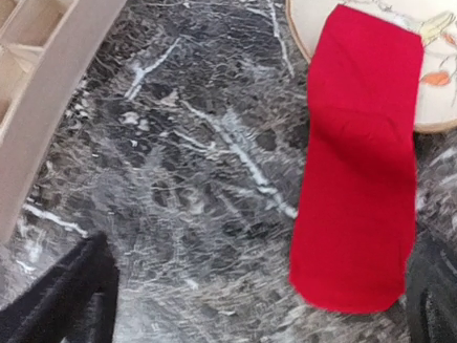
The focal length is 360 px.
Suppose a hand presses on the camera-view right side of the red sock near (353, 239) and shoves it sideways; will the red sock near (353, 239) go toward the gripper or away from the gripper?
Toward the gripper.
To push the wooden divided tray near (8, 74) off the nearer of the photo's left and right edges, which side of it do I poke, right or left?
Right.
